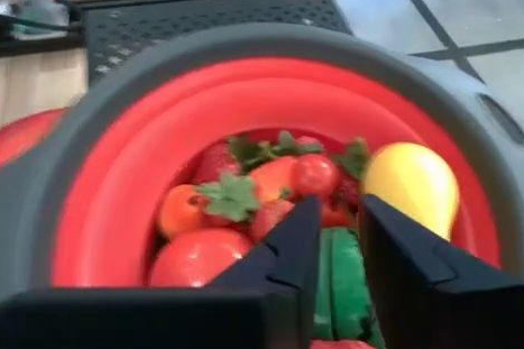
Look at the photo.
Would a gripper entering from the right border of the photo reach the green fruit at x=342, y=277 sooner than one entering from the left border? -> yes
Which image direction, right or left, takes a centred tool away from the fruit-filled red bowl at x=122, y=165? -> right
